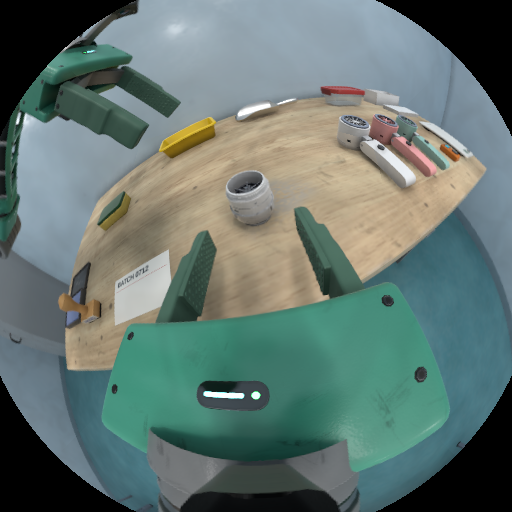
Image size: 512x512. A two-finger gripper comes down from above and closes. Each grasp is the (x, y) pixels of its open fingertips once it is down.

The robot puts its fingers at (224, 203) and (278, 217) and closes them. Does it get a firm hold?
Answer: Yes

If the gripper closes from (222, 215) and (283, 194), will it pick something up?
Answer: Yes

